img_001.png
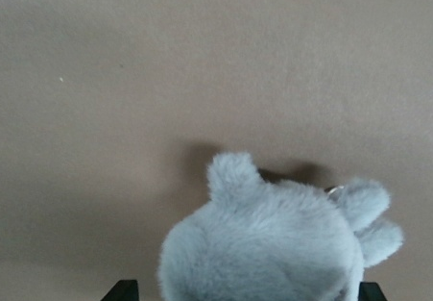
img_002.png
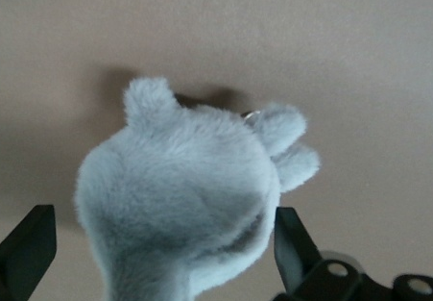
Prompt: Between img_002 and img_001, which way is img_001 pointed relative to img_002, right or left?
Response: left

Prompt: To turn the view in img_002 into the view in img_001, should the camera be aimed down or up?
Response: up

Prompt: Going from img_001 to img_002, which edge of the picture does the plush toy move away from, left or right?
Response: right

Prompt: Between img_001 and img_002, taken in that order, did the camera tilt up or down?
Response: down

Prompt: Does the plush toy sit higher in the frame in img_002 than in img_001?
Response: yes

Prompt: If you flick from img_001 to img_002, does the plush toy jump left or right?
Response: left

